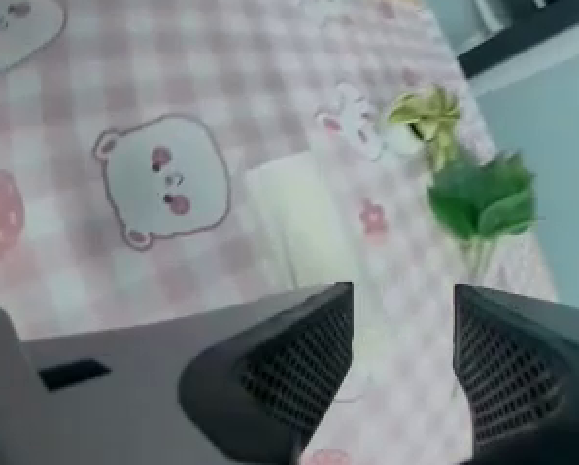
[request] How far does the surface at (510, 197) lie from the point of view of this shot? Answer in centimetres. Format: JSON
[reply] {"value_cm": 26.0}
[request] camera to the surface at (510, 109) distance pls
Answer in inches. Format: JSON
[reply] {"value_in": 26.8}
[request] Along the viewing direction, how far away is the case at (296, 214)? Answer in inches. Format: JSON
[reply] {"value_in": 9.3}
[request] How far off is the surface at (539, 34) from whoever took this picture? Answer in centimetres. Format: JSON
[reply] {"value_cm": 43.4}
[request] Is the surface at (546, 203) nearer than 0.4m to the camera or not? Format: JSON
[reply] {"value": false}
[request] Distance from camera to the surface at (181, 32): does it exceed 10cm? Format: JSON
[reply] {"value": true}
